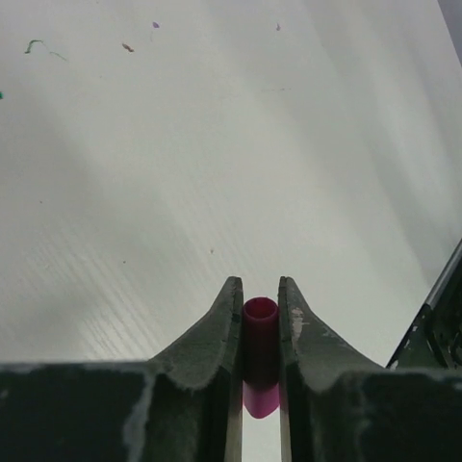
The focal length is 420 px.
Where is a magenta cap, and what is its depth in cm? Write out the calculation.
Position in the image: (260, 310)
Edges: (259, 297), (261, 417)
Apparent span = √((261 - 259)² + (417 - 297)²) = 120 px
True span ≈ 3.9 cm
Distance = focal length · true span / apparent span = 420 · 3.9 / 120 = 13.7 cm
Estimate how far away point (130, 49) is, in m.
0.228
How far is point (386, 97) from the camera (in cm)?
40.4
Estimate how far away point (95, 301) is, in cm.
19.8
